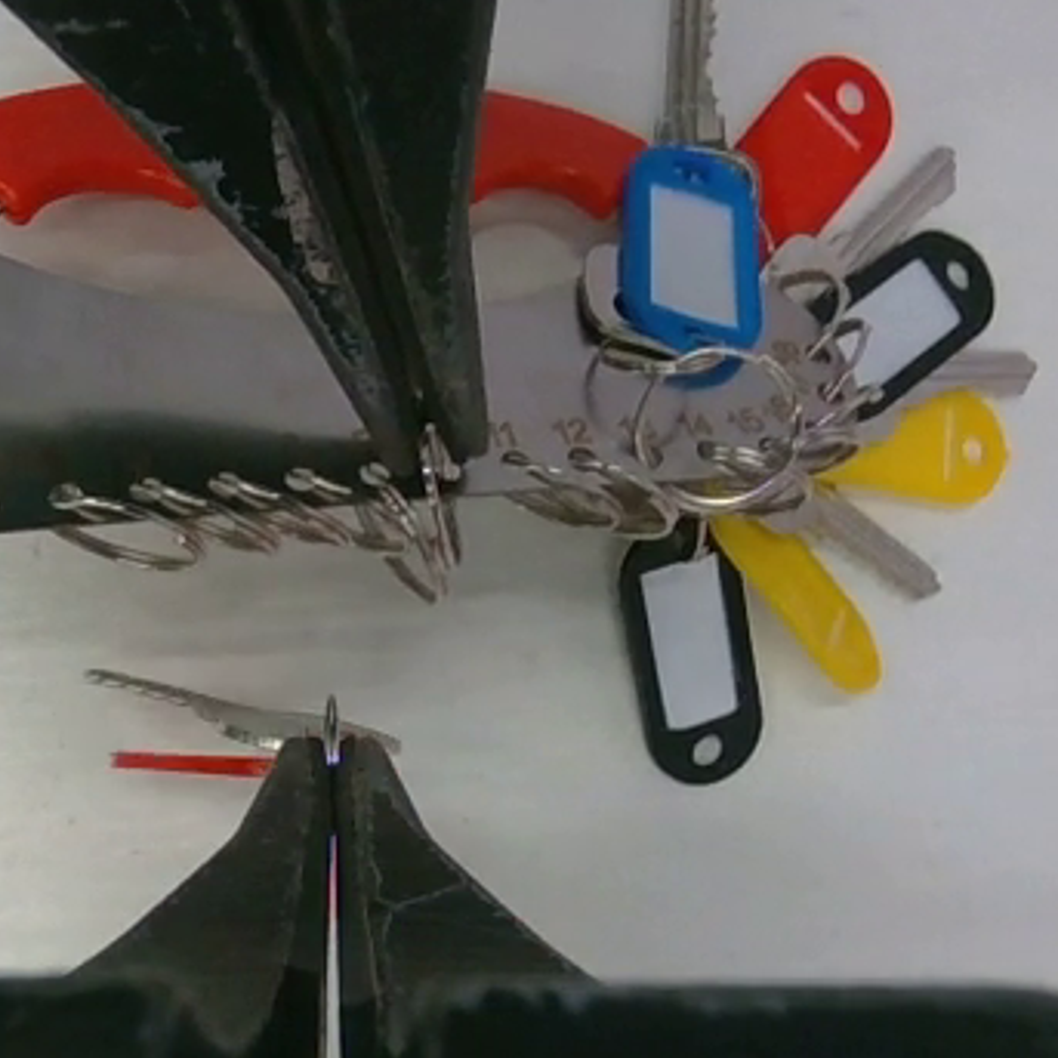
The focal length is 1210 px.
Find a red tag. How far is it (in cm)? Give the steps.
Position in the image: (815, 143)
Endpoints: (763, 115), (854, 190)
Size in pixels = sqrt((854 - 763)**2 + (190 - 115)**2) = 118 px
True size ~ 2.1 cm
Distance = focal length * true size / size in pixels = 1210 * 2.1 / 118 = 21.5 cm
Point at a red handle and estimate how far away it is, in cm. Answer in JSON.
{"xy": [32, 149], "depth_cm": 18.6}
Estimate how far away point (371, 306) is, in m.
0.124
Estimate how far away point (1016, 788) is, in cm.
22.6
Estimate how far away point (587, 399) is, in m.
0.168
